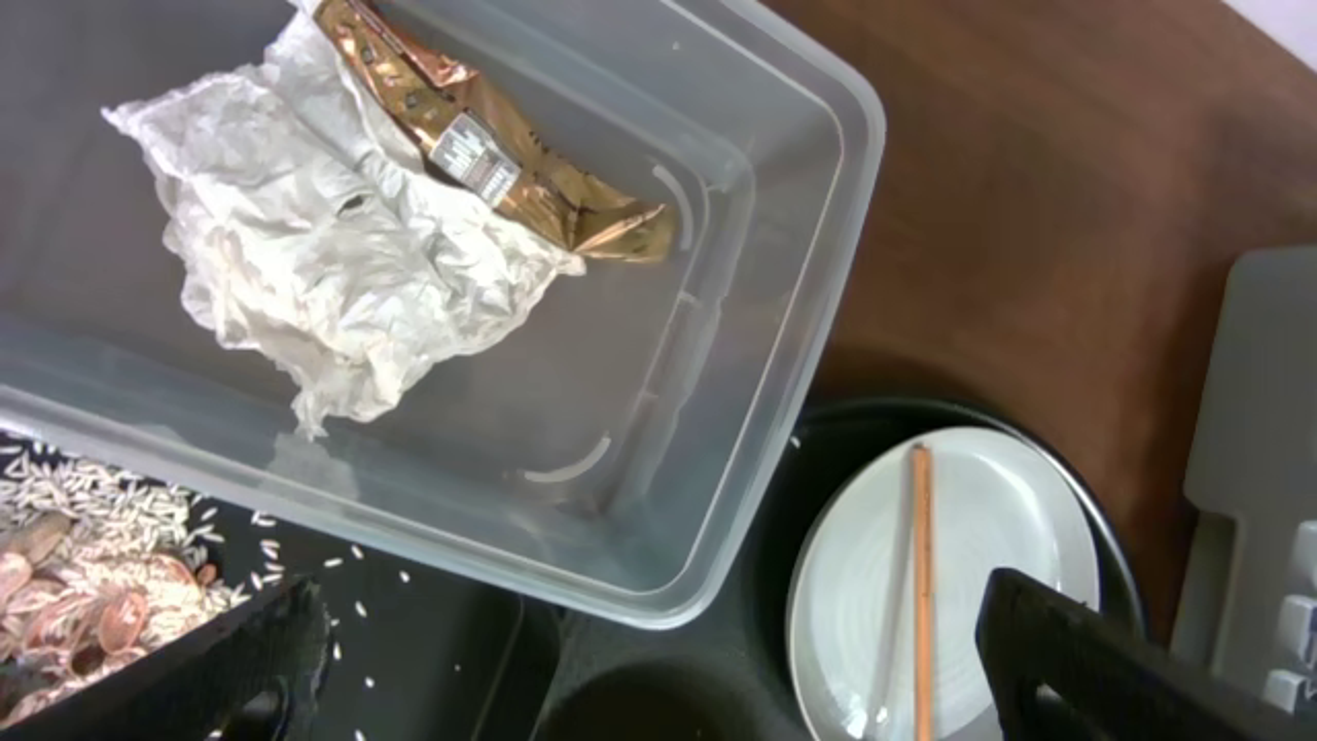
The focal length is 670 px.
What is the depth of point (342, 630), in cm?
26.0
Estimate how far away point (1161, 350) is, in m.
0.411
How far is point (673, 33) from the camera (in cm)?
22.4
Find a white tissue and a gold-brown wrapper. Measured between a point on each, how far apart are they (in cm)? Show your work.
White tissue: pixel (352, 245), depth: about 22.8 cm
Gold-brown wrapper: pixel (484, 153), depth: about 24.6 cm
Gap in the image plane: about 5.5 cm
Depth gap = 24.6 - 22.8 = 1.8 cm
Distance = sqrt(gap in the image plane^2 + depth gap^2) = sqrt(5.5^2 + 1.8^2) = 5.8 cm
